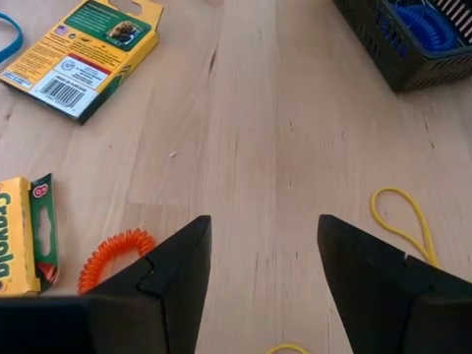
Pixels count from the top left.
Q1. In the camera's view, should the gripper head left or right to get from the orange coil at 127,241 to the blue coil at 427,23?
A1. right

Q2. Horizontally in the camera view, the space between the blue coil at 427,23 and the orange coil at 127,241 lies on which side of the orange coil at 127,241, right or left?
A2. right

